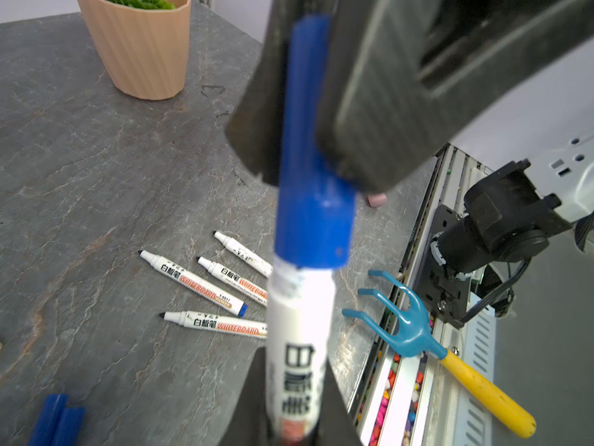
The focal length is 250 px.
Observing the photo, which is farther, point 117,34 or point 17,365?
point 117,34

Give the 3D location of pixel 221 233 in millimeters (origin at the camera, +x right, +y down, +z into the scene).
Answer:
(-89, 12, 289)

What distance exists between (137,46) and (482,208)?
45.9 centimetres

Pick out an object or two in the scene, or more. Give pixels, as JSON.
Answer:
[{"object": "blue pen cap", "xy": [312, 200]}]

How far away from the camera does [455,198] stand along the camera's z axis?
0.488 metres

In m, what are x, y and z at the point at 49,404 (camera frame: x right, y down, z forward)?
(-0.181, 0.124, 0.175)

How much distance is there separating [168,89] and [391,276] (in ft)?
1.337

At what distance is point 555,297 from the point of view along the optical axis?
1.382 ft

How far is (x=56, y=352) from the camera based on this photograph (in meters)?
0.198

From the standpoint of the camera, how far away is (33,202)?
0.250 meters

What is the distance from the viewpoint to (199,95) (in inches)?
16.49

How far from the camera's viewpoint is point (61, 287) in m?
0.220

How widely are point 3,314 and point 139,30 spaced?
30.8 cm

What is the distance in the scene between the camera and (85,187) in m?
0.275

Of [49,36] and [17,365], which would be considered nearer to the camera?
[17,365]

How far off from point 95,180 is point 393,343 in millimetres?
381

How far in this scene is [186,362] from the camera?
0.223 meters

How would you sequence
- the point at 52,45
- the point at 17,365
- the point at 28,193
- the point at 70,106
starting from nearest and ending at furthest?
the point at 17,365, the point at 28,193, the point at 70,106, the point at 52,45
